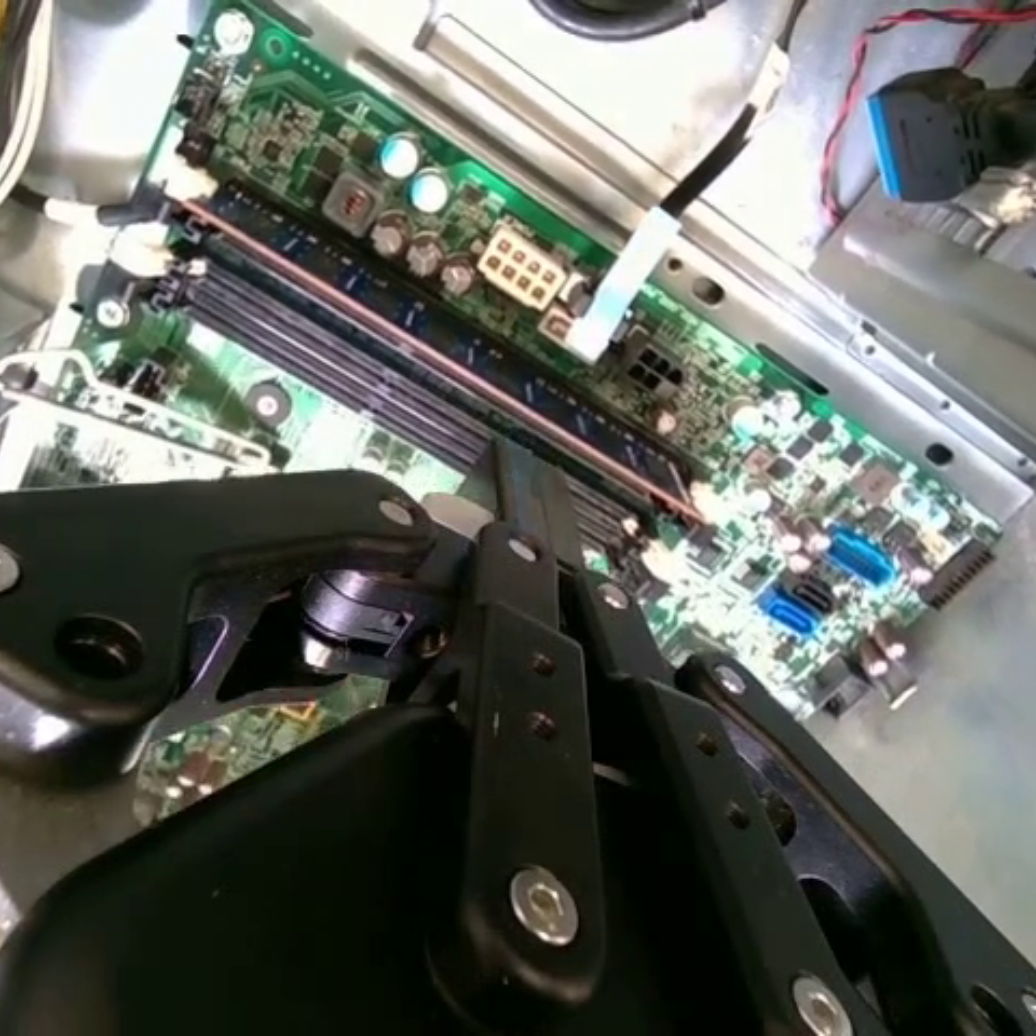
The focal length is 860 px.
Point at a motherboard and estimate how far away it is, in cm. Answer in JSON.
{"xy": [361, 301], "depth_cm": 18.0}
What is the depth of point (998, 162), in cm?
14.7
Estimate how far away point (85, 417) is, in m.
0.20
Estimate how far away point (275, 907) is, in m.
0.06
